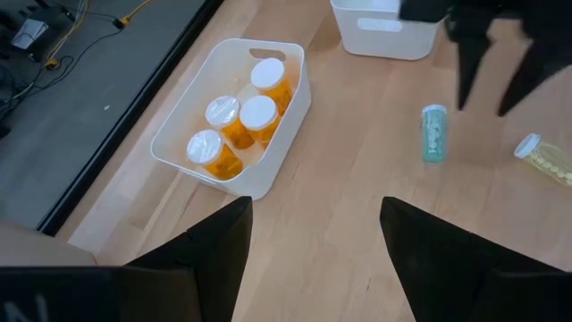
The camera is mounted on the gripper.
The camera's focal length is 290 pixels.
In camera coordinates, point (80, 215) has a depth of 44.5cm.
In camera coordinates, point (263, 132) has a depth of 34.8cm.
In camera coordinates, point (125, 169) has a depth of 46.3cm.
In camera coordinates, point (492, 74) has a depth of 36.1cm.
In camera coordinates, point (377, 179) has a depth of 34.2cm.
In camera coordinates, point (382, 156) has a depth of 35.2cm.
